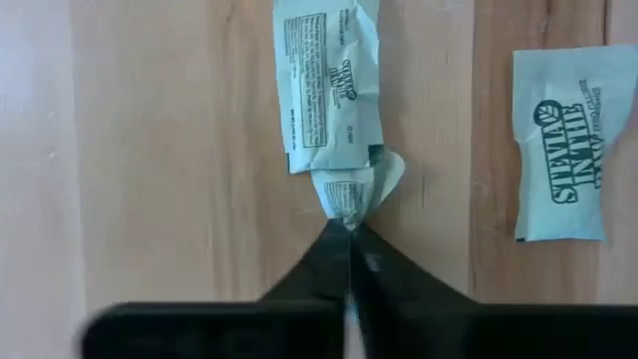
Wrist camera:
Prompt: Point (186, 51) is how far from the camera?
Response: It's 9.4 cm away.

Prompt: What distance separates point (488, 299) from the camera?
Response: I'd say 10.1 cm.

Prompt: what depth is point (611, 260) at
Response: Roughly 10.0 cm.

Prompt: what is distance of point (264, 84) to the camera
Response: About 9.3 cm.

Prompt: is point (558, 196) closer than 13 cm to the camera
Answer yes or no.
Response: yes

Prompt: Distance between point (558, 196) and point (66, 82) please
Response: Looks like 15.0 cm.

